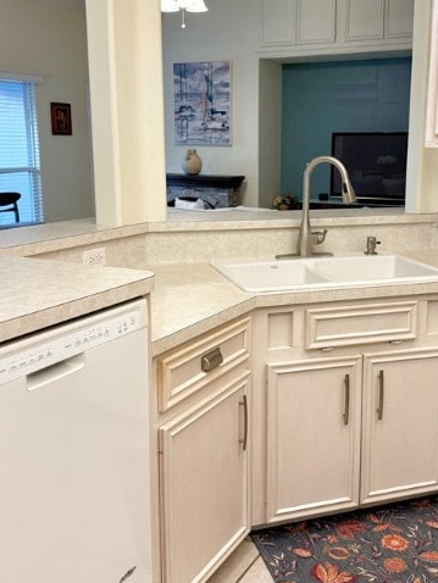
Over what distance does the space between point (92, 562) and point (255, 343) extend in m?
0.86

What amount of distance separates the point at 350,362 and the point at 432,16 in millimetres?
1340

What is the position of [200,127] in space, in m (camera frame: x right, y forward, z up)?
(-0.19, 6.43, 1.73)

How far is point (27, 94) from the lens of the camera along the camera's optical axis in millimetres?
6216

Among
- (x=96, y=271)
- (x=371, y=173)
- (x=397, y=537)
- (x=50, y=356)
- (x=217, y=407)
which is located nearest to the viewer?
(x=50, y=356)

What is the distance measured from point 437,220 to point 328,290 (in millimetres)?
954

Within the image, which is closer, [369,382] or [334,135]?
[369,382]

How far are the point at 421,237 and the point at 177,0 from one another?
2.68 meters

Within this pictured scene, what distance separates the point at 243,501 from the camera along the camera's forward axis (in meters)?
2.08

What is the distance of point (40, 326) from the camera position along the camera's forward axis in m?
1.17

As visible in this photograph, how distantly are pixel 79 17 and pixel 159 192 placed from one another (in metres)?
4.98

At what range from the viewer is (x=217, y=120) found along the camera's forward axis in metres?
6.31

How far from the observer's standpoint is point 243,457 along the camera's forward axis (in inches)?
80.2

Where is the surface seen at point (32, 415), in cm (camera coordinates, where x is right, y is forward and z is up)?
(-33, 116, -22)

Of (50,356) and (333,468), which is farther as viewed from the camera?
(333,468)

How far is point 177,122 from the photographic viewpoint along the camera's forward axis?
6532mm

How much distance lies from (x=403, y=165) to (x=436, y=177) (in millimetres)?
3381

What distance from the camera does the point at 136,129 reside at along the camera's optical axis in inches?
91.0

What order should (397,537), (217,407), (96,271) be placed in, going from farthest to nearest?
1. (397,537)
2. (217,407)
3. (96,271)

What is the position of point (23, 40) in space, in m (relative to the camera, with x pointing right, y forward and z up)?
(-1.89, 6.02, 2.44)

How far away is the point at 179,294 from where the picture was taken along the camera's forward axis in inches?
77.8

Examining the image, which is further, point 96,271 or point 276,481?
point 276,481

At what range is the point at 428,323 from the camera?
85.8 inches
